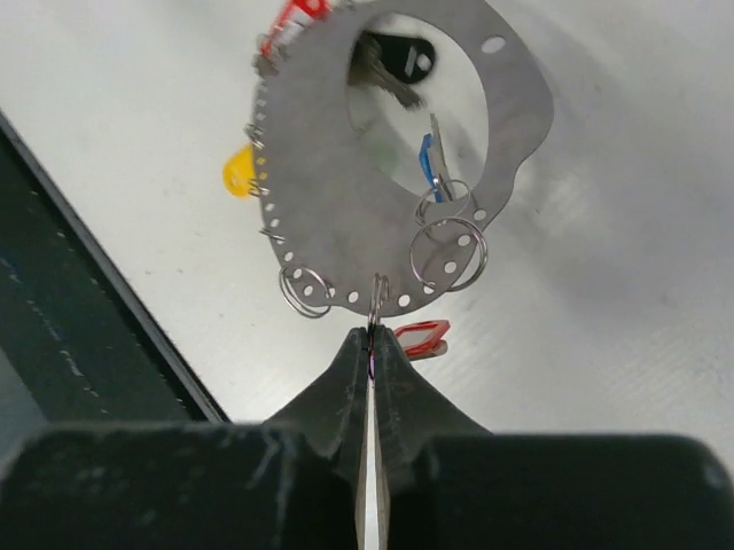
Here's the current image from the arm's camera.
<question>between the surface at (584, 80) and the surface at (173, 210) which is further from camera
A: the surface at (173, 210)
B: the surface at (584, 80)</question>
<answer>A</answer>
<question>Judging by depth only, is the surface at (596, 210) nearer to the viewer than the surface at (382, 287)?
A: Yes
B: No</question>
<answer>B</answer>
<question>Okay, the surface at (391, 360) versus the surface at (264, 54): which one's closer to the camera?
A: the surface at (264, 54)
B: the surface at (391, 360)</question>
<answer>B</answer>
<question>Tell me how far into the scene the surface at (257, 338) sits, measured from the camera.
A: 11.7 inches
B: 34.0 inches
C: 19.9 inches</question>
<answer>A</answer>
<question>How far is it from the surface at (257, 338) over to the surface at (173, 210)?
A: 7.3 inches
B: 2.0 inches
C: 3.8 inches
D: 14.1 inches</question>
<answer>C</answer>
<question>If you stretched a string from the surface at (596, 210) straight to the surface at (264, 54), how long would it be?
A: 7.0 inches
B: 12.7 inches</question>
<answer>A</answer>
